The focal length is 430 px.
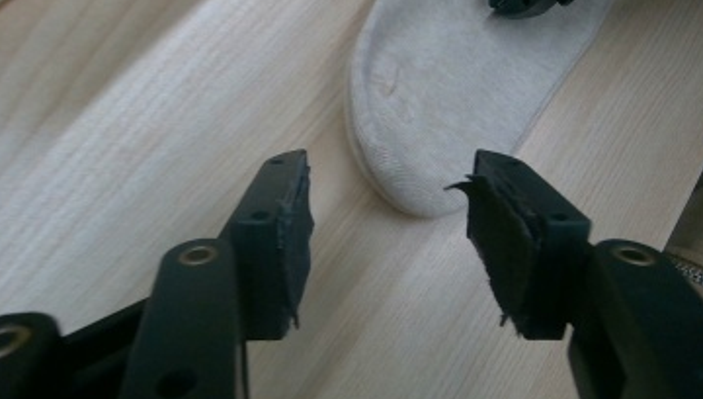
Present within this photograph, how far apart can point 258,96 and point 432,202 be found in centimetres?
7.2

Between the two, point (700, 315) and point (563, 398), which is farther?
point (563, 398)

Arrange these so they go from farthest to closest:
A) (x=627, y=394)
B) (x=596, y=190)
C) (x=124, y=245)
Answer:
1. (x=596, y=190)
2. (x=124, y=245)
3. (x=627, y=394)

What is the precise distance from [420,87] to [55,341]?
0.137 meters

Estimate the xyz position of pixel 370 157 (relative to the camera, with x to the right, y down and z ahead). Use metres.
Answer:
(0.007, -0.015, 0.151)

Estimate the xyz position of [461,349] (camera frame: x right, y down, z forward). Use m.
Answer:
(0.039, 0.052, 0.148)

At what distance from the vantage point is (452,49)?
0.167m

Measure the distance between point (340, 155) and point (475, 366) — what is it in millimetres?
88

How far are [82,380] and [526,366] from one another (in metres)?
0.138

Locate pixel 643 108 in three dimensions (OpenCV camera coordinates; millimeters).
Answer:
(127, -39, 179)

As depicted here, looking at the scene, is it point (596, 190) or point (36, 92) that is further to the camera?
point (596, 190)

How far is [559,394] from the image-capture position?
0.151 m

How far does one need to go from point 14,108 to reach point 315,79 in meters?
0.097

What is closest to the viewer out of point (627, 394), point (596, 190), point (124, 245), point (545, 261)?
point (627, 394)

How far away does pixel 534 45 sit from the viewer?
0.571 feet

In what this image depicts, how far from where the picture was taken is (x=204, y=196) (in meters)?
0.141

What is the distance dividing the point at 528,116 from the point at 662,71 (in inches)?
2.93

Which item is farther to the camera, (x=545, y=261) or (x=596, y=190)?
(x=596, y=190)

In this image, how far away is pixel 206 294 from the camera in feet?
0.216

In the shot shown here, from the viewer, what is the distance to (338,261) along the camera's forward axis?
0.146 metres

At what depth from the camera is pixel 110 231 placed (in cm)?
13.5

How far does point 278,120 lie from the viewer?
0.150 metres

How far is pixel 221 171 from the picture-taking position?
144mm
